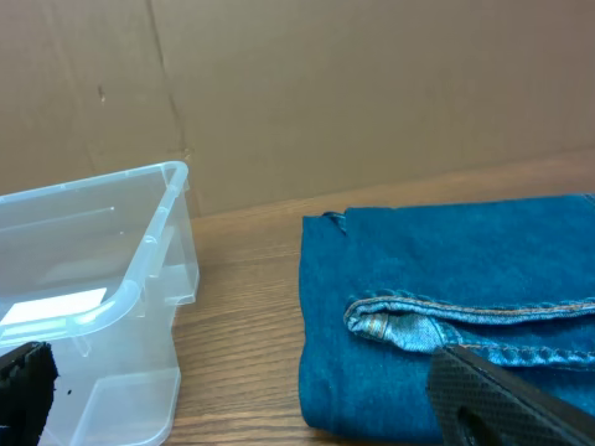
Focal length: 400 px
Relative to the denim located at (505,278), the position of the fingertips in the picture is lower.
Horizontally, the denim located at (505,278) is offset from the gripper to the right.
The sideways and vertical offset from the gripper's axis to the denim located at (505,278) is 8.0 in to the right and 3.8 in down.
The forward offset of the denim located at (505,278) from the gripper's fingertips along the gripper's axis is 7.6 in.
